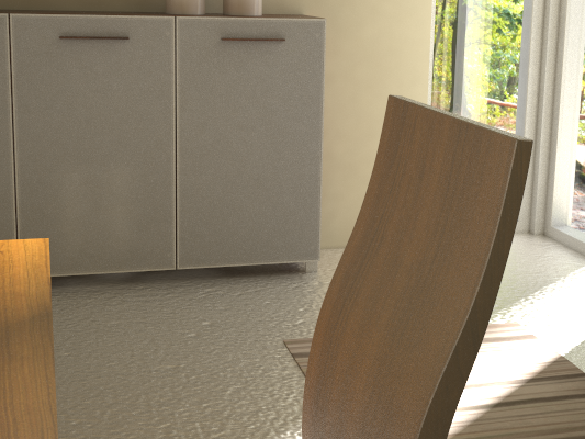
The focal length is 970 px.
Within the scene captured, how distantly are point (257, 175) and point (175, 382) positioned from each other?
1131mm

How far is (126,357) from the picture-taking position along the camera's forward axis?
3.06 metres

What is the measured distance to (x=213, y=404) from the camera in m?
2.73

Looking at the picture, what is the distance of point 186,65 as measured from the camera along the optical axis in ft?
11.8

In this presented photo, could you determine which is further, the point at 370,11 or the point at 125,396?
the point at 370,11

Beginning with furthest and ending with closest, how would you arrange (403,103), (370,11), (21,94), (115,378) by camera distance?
(370,11), (21,94), (115,378), (403,103)

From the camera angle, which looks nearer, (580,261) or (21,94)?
(21,94)

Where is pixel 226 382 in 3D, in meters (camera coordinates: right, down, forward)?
(-0.19, 0.47, 2.88)

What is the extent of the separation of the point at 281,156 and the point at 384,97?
67cm

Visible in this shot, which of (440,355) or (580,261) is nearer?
(440,355)

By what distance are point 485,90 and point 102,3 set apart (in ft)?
5.79

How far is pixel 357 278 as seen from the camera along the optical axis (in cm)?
120

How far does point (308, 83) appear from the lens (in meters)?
3.74

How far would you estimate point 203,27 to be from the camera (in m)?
3.60

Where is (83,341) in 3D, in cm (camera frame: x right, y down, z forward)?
(-67, 39, 318)

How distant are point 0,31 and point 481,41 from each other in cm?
211

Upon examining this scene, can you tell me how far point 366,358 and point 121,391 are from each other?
183cm

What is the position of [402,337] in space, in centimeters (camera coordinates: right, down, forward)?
(12, 13, 104)

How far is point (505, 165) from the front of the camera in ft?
3.00

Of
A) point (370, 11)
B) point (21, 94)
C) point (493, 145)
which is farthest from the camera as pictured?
point (370, 11)

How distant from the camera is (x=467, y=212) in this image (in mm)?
977

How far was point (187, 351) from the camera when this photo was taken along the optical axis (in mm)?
3107

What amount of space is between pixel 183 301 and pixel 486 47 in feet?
6.09
